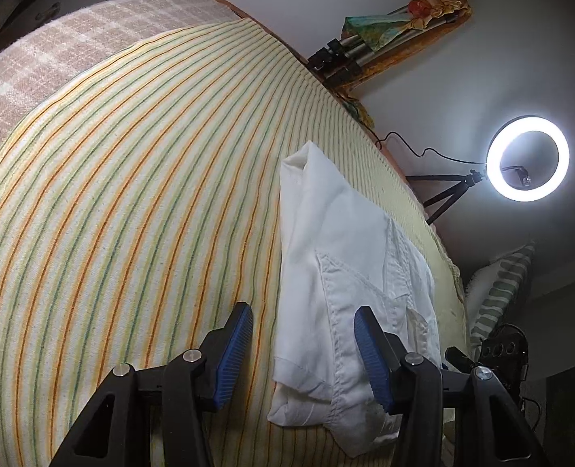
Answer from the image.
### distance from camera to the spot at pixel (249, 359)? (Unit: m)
About 0.115 meters.

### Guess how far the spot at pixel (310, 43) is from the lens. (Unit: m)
About 0.367 meters.

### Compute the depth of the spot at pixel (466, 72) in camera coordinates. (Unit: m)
About 0.323 meters.

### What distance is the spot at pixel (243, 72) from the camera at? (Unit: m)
About 0.213 meters.

